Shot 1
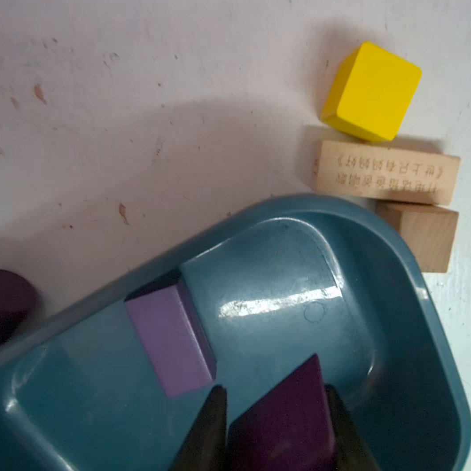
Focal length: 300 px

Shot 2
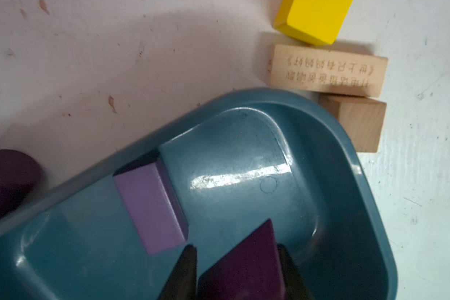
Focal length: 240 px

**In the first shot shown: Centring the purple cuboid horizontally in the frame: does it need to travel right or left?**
Right.

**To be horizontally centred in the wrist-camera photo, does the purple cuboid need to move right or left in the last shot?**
Right.

